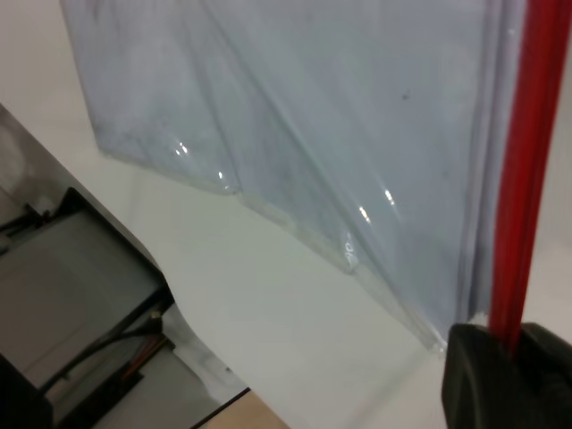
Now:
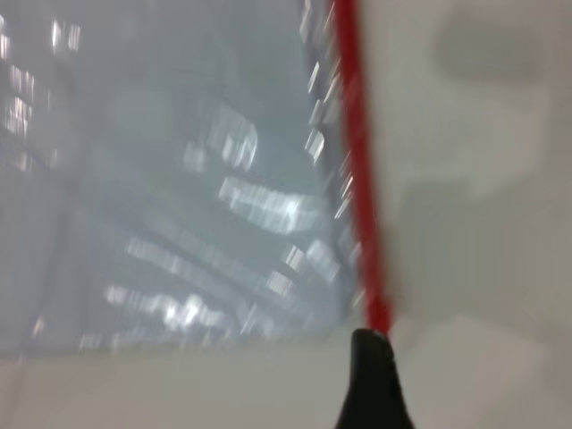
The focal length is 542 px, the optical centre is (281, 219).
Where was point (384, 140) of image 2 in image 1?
out of view
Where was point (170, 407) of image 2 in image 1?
[348, 192]
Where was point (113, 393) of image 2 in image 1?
[283, 172]
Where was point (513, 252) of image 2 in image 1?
out of view
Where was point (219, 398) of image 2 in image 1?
[410, 183]
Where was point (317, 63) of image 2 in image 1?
out of view
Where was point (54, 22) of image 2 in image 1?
out of view
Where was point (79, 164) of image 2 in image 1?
out of view
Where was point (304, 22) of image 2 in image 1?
out of view
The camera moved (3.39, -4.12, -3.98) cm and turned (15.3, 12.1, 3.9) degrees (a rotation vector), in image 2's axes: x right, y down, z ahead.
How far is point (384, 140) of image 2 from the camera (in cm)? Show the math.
In image 1: out of view, so can't triangulate
Depth: about 20.1 cm
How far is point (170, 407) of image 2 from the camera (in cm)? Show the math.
In image 1: (348, 192)
Lens distortion: small
Without the rotation = (348, 192) rotated by (-15.3, -12.1, -3.9) degrees = (236, 338)
Disparity in y = 338 - 407 = -69 px
Pixels from centre = 338 - 219 = 119 px
Depth = (focal length * move down - pixels from centre * move ahead) / disparity = (542 * (-4.12) - 119 * (-3.98)) / (-69) = (-2233.04 - (-473.62)) / (-69) = -1759.42 / (-69) = 25.5 cm
